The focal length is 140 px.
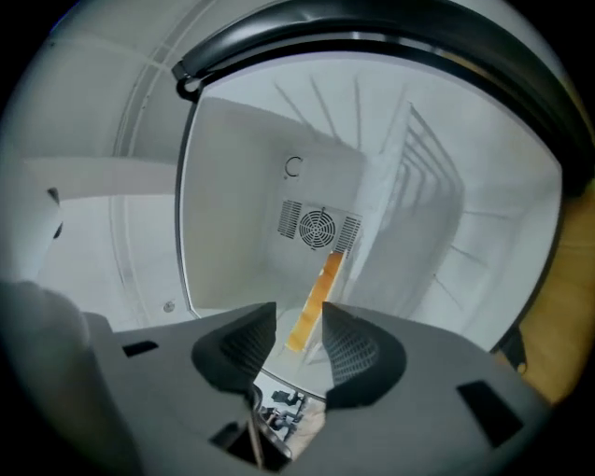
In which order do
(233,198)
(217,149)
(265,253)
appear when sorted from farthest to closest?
(265,253)
(233,198)
(217,149)

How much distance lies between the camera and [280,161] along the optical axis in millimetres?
291

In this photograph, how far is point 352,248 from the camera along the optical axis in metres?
0.274

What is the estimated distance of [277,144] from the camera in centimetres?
26.2

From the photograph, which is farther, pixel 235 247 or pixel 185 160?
pixel 235 247

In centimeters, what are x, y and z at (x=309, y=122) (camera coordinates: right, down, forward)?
(1.7, -16.4, 16.6)

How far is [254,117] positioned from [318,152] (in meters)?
0.140

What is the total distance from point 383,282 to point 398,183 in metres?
0.197

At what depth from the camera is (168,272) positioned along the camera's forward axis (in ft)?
6.056

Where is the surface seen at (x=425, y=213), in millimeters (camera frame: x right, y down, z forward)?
(231, -44, 201)

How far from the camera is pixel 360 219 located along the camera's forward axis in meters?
0.256

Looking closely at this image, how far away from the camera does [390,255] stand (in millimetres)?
246

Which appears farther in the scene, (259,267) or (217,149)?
(259,267)

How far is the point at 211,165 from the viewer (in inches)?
6.77

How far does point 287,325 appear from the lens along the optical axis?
24.7 centimetres

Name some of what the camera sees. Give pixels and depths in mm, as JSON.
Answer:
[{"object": "bread", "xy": [314, 301], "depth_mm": 146}]

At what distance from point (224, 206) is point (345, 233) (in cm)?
22.9

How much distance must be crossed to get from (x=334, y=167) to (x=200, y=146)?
230 millimetres
